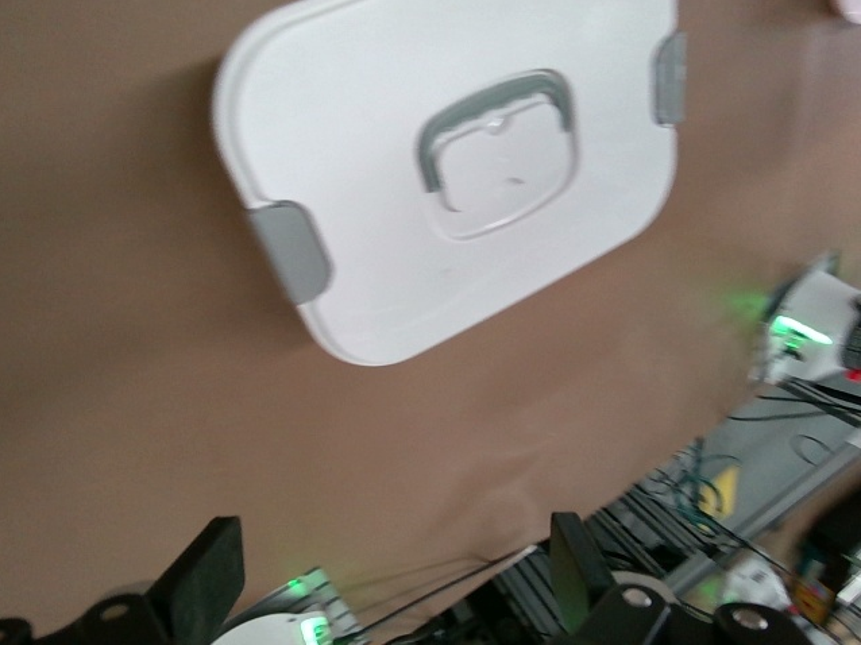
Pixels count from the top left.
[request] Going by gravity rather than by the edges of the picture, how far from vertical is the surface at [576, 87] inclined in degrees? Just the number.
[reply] 89
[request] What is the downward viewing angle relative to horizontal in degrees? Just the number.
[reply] 53
